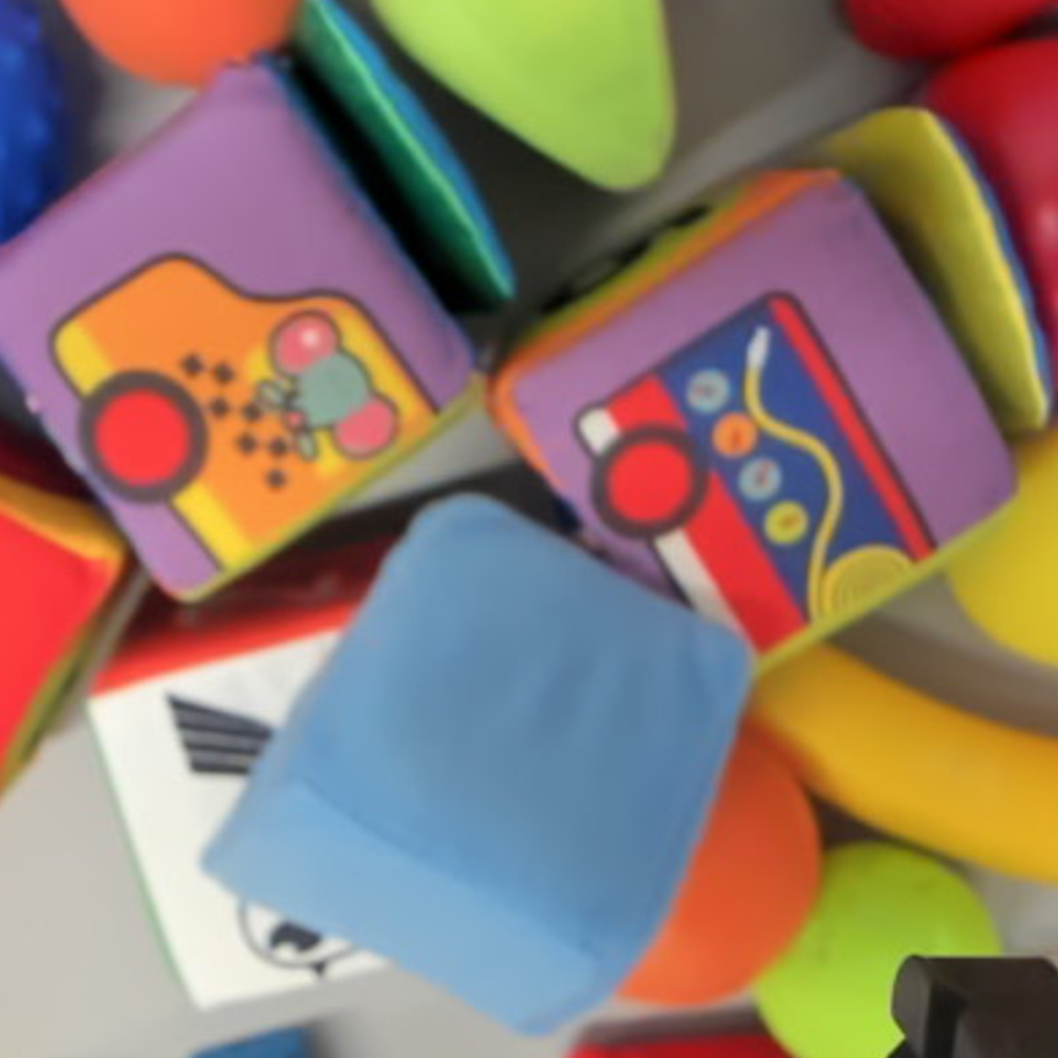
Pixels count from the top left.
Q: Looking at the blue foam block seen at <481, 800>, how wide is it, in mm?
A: 75 mm
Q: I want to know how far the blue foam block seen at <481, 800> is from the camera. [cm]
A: 24.4 cm
